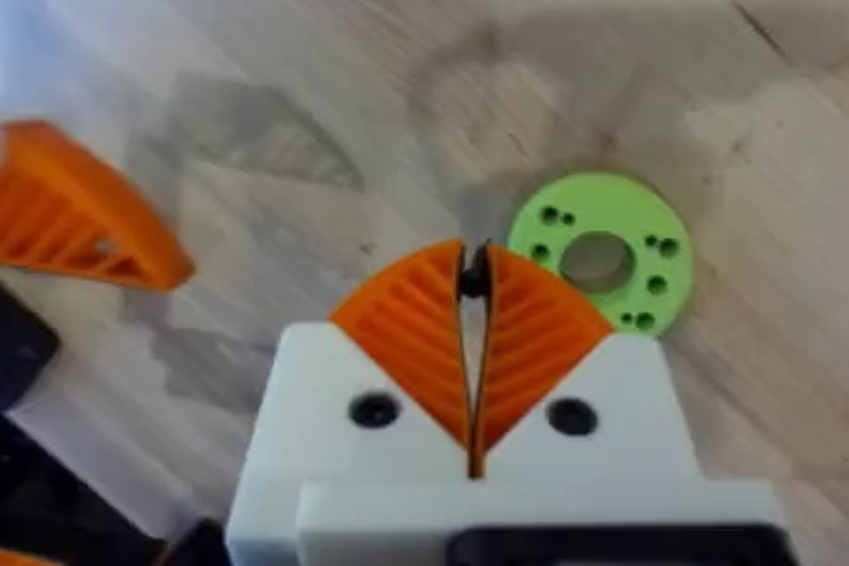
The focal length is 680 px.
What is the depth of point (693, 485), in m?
0.100
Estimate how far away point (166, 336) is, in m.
0.384
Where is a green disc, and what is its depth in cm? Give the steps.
Position in the image: (600, 231)
Opposite edges: (541, 190), (686, 297)
Apparent size = √((686 - 541)² + (297 - 190)²) = 180 px
Physical size ≈ 8.6 cm
Depth = focal length · physical size / apparent size = 680 · 8.6 / 180 = 32.5 cm
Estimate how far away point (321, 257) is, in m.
0.361
